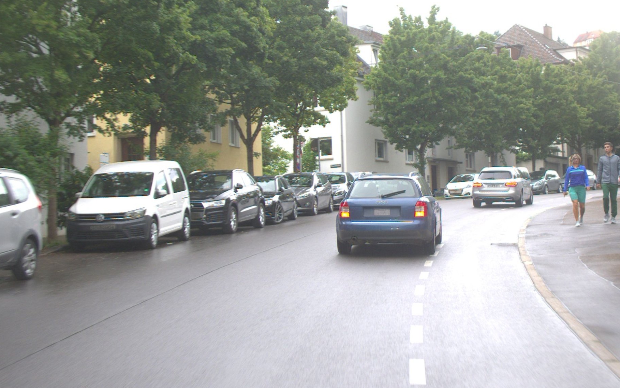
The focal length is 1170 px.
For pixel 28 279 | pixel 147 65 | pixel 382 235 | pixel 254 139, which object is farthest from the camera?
pixel 254 139

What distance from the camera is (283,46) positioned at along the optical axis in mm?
41196

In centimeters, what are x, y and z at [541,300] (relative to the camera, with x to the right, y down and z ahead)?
(276, 125, 1392)

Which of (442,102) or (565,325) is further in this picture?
(442,102)

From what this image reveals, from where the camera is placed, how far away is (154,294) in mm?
14068

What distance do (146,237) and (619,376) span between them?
15336 millimetres

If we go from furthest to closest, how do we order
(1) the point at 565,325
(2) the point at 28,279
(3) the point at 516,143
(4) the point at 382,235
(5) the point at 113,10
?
(3) the point at 516,143 > (5) the point at 113,10 > (4) the point at 382,235 > (2) the point at 28,279 > (1) the point at 565,325

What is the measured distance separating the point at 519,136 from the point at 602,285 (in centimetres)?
6289

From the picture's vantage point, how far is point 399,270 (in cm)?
1752

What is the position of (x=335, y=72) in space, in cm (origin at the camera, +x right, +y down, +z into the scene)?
(91, -427, 4139)

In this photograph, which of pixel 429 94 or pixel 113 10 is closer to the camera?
pixel 113 10

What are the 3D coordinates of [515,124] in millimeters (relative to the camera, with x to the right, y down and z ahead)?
(13438, -4475, 76282)

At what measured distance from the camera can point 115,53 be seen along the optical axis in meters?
28.0

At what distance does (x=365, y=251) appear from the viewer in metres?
21.0

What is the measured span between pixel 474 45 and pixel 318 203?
1139 inches

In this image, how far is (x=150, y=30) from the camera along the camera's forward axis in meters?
25.7

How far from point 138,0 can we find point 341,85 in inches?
766

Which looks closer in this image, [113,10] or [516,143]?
[113,10]

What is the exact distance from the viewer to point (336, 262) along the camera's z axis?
18.8 m

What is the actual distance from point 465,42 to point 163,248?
4404 cm

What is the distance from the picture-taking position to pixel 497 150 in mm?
74911

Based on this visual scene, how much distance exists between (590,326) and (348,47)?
30.7m

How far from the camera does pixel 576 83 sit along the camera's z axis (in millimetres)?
78142
